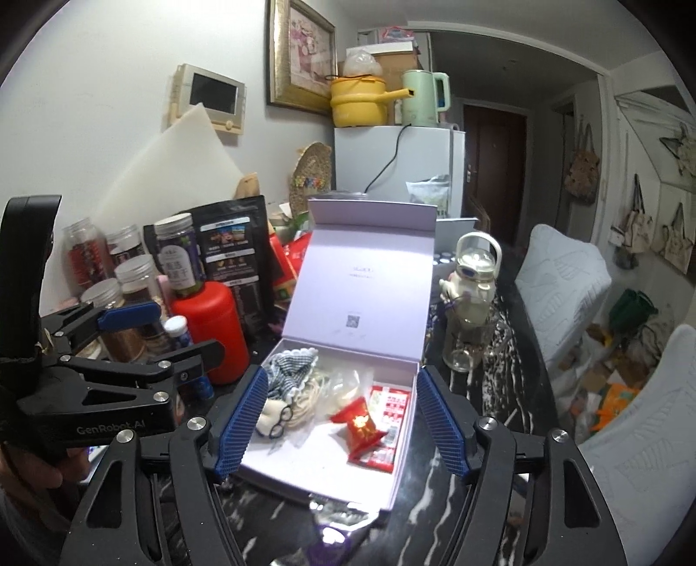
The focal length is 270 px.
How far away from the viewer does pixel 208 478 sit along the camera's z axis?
6.1 centimetres

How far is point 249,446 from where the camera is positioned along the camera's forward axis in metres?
0.30

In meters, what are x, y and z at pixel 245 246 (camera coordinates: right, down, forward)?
(-0.164, -0.085, 0.424)

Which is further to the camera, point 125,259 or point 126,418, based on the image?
point 125,259

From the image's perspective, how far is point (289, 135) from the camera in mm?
794

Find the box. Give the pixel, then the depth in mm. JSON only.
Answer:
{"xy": [313, 462], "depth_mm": 289}

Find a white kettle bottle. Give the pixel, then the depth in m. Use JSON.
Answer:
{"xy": [473, 279], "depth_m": 0.457}

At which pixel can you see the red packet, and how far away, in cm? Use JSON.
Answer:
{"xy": [360, 425], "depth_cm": 29.5}

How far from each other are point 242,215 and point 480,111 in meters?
3.82

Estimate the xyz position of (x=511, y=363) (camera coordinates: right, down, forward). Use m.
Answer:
(0.319, 0.126, 0.424)

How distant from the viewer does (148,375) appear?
0.316 ft

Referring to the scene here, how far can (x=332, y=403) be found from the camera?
348 millimetres

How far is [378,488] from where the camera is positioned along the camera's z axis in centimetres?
25.5

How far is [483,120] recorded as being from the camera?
2.67 m

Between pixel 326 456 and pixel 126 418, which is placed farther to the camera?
pixel 326 456

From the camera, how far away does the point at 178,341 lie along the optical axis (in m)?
0.31

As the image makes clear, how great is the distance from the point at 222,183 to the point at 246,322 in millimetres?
346

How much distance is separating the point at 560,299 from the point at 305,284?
22.51 inches

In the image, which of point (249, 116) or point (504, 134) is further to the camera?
point (504, 134)

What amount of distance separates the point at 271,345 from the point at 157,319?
0.32m
